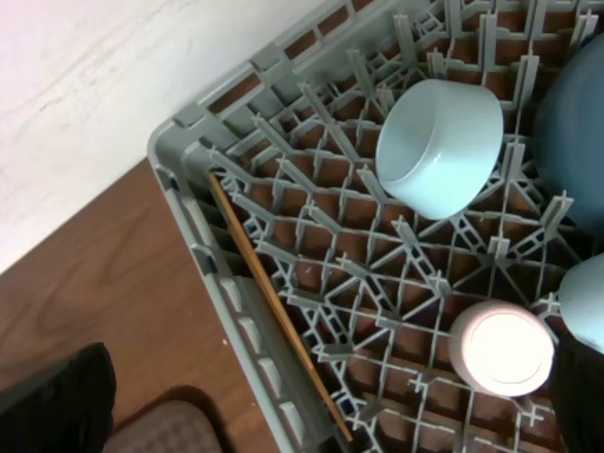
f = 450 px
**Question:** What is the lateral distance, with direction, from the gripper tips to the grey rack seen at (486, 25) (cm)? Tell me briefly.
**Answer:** I'd say 13.9 cm to the right.

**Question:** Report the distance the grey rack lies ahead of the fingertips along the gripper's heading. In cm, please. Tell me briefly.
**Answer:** 34.3 cm forward.

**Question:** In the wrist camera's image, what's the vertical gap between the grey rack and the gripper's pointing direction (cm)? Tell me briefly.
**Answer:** Move 6.0 cm up.

